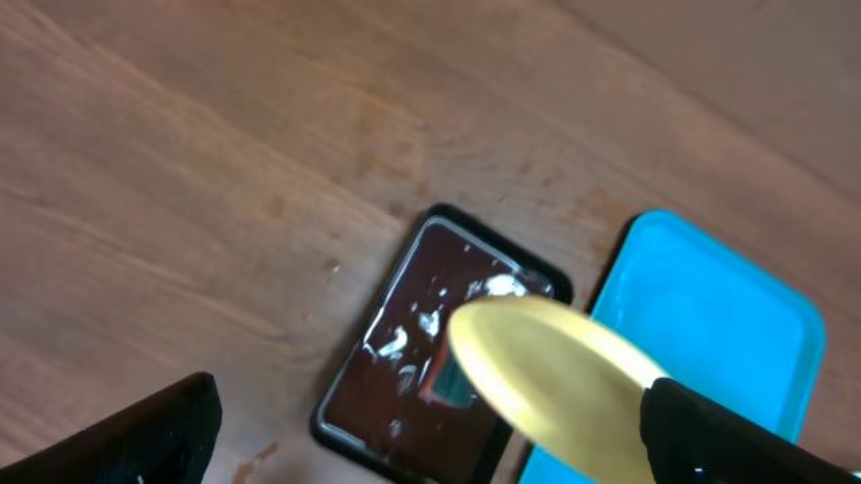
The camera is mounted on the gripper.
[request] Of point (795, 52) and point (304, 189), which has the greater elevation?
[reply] point (795, 52)
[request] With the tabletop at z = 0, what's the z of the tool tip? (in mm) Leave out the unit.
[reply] 380
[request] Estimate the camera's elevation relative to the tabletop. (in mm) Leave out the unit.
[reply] 478
